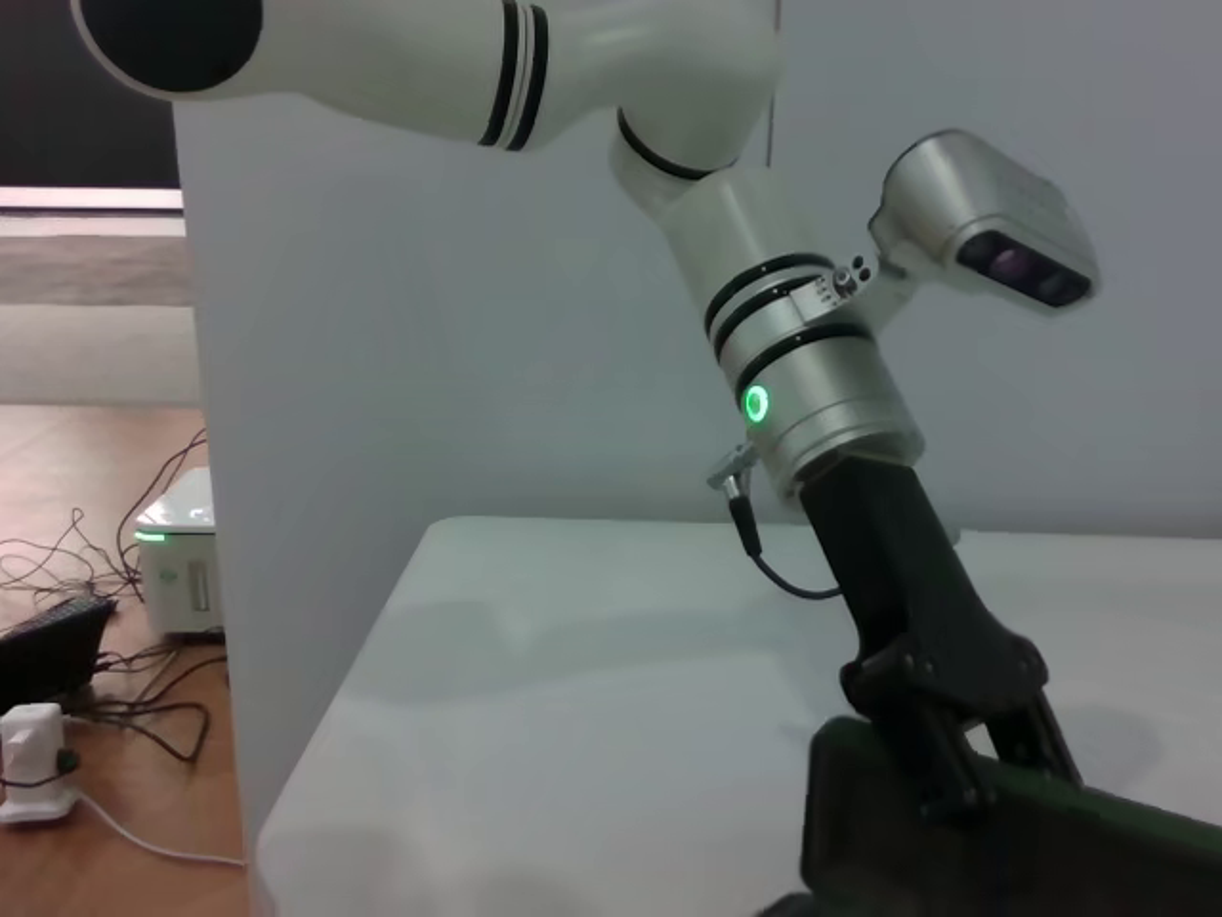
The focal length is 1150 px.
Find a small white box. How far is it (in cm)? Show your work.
Pixel: (182, 553)
Edges: (170, 486), (184, 636)
Apparent size = √((184 - 170)² + (636 - 486)²) = 151 px
Actual size ≈ 31.9 cm
Depth = focal length · actual size / apparent size = 1150 · 31.9 / 151 = 242.9 cm
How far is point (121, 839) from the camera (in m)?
1.779
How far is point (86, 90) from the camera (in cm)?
550.9
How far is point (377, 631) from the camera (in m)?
0.641
